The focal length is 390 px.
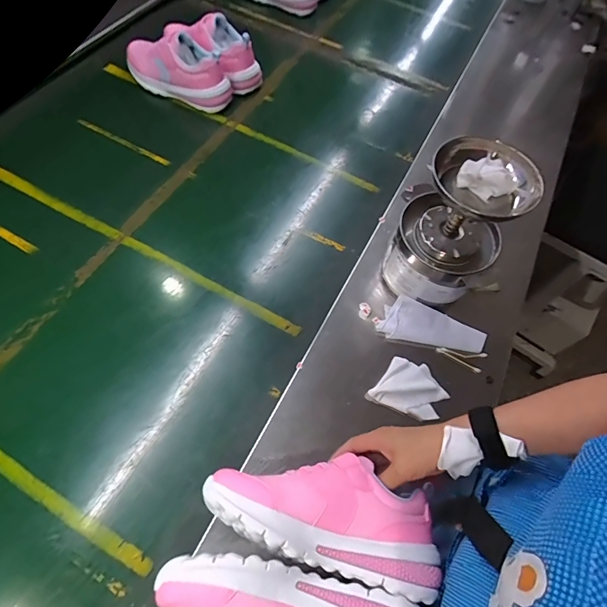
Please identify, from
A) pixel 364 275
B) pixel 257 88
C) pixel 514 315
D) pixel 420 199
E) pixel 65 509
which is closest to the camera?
pixel 65 509

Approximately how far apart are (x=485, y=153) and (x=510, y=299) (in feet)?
2.568

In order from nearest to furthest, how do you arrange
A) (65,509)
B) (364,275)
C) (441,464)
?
(441,464) < (65,509) < (364,275)

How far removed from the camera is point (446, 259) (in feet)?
1.738

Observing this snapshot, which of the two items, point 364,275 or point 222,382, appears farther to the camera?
point 364,275

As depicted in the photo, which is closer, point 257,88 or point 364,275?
point 364,275

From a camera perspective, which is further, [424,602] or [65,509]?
[65,509]

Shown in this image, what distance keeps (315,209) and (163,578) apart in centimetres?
58.9

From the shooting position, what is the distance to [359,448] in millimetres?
453

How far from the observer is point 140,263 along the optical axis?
634mm

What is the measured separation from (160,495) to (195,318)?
0.242 m

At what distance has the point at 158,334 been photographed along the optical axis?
0.574m

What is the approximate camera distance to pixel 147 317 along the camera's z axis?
58.2 cm

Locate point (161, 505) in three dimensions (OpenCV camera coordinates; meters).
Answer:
(-0.173, 0.247, 0.477)

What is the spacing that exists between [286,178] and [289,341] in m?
0.336

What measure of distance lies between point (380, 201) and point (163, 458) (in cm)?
55.4

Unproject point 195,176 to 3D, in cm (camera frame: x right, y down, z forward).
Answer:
(-20.2, -23.8, 72.8)

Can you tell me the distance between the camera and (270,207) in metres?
0.717

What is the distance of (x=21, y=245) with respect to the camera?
24.88 inches

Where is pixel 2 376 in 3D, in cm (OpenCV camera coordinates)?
(-41.1, 10.0, 53.3)

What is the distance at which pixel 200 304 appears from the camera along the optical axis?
23.70 inches

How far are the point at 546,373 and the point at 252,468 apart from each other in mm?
1183

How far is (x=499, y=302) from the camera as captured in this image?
1.161 meters
